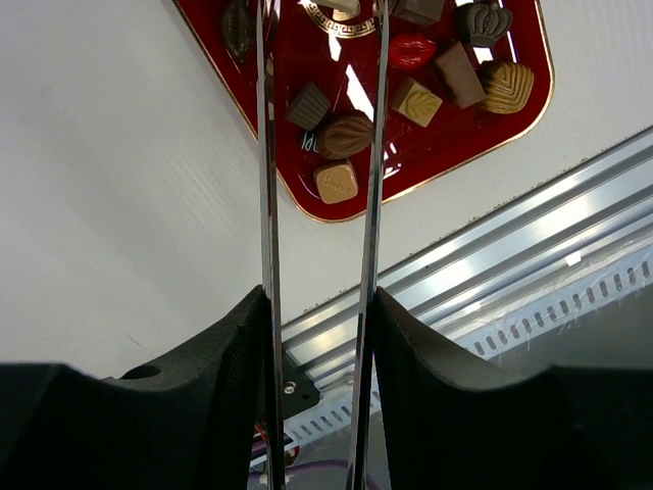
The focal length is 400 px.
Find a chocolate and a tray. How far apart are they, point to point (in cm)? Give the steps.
Chocolate: pixel (454, 66), depth ≈ 21.6 cm
Tray: pixel (324, 51), depth ≈ 22.6 cm
Gap across the image ≈ 7.2 cm
Depth gap = 22.6 − 21.6 = 1.0 cm
Total distance = √(gap across the image² + depth gap²) = √(7.2² + 1.0²) = 7.3 cm
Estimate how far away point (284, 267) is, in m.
0.294
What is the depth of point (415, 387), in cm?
7.2
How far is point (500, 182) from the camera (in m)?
0.272
